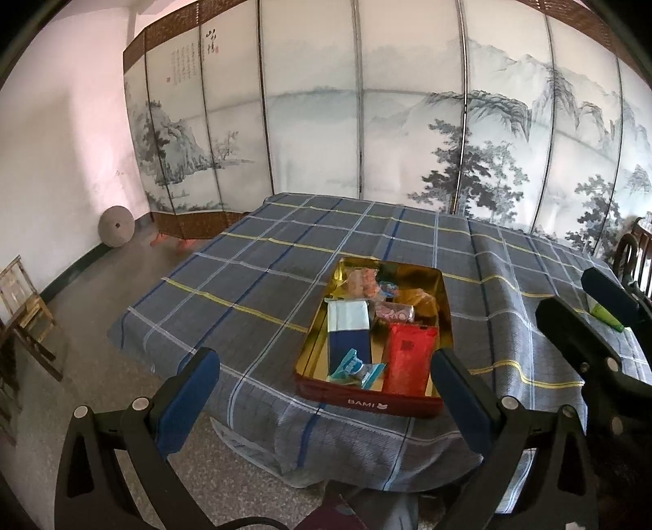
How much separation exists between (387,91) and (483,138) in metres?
0.485

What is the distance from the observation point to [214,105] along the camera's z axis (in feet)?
3.834

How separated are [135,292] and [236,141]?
1316 mm

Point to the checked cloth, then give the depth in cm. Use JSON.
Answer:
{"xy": [245, 261], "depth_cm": 52.2}

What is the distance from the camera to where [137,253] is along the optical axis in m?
1.978

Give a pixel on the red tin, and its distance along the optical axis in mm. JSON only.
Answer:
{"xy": [369, 402], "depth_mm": 241}

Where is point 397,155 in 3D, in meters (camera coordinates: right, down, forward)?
(0.346, -0.581, 1.070)

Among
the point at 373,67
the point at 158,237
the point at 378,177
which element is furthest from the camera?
the point at 158,237

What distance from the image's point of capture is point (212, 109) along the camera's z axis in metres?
1.191

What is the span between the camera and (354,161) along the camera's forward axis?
1.173m

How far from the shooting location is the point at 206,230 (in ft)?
5.905

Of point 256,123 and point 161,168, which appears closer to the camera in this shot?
point 256,123

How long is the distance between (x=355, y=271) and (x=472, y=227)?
47.1cm

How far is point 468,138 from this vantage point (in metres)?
0.860

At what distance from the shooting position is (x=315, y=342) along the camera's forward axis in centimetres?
32.5

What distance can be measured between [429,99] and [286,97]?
0.698 meters

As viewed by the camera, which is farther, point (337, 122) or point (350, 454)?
point (337, 122)

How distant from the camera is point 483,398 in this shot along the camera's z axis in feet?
0.220

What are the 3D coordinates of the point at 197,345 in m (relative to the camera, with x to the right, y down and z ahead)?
(-0.194, 0.105, 0.337)
